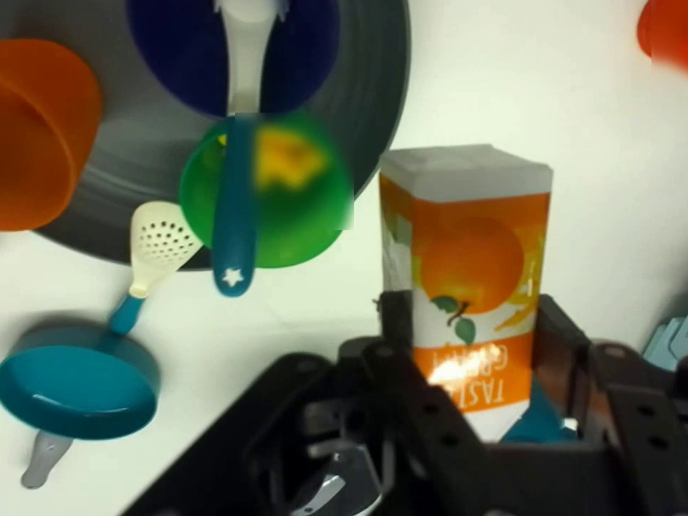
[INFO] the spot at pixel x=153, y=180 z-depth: 321 millimeters
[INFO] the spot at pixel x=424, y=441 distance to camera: 88 millimeters
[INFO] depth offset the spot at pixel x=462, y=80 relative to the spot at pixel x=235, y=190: 101 millimeters
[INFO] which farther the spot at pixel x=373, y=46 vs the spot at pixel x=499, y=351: the spot at pixel x=373, y=46
